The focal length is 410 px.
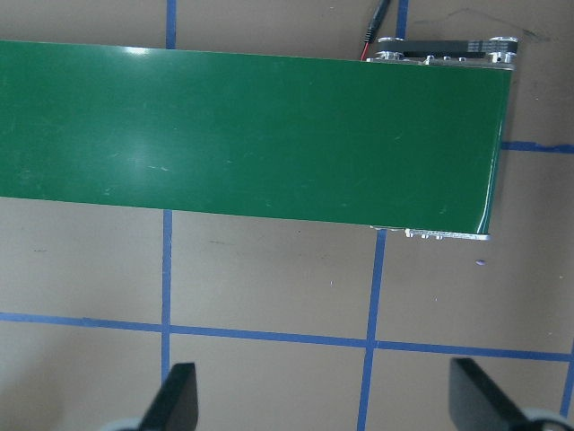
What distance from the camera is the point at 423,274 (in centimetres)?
47.4

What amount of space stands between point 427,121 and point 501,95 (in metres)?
0.069

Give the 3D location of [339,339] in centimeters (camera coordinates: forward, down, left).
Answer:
(49.2, 14.8, -5.8)

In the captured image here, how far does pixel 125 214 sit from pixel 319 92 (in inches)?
10.37

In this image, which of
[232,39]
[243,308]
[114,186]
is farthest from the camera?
[243,308]

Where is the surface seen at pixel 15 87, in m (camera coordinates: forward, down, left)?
(0.394, -0.122, 0.263)

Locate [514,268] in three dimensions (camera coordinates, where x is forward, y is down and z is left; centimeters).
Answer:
(46.8, 6.1, -25.3)

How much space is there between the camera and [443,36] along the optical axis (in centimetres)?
43.0

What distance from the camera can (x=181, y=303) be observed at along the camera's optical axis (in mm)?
493

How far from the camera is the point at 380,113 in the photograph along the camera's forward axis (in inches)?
15.03

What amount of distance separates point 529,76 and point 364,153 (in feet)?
0.673

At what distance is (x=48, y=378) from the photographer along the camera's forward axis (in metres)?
0.519

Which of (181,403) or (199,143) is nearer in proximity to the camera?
(181,403)

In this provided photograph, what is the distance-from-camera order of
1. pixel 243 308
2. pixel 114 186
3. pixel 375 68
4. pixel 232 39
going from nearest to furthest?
pixel 375 68 < pixel 114 186 < pixel 232 39 < pixel 243 308

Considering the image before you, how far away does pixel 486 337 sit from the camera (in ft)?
1.586

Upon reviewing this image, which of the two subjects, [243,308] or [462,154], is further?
[243,308]

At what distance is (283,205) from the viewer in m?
0.400

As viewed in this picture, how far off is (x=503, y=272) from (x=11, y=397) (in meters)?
0.624

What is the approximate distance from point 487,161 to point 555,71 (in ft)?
0.471

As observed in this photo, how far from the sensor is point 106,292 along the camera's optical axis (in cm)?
49.5

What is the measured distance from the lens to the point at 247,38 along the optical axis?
43.9 cm

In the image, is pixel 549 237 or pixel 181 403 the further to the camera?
pixel 549 237

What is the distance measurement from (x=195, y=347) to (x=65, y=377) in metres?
0.172
